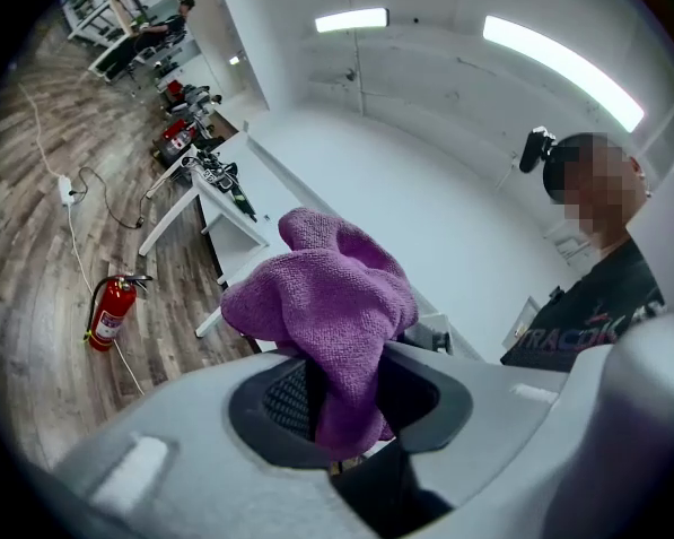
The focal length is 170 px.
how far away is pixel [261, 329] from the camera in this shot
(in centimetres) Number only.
9.8
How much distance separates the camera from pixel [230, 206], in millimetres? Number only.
1240
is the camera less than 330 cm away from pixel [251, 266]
Yes
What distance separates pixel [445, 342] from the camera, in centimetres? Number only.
18.8
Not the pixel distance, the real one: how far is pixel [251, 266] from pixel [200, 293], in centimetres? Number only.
56.7
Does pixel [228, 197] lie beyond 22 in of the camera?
Yes
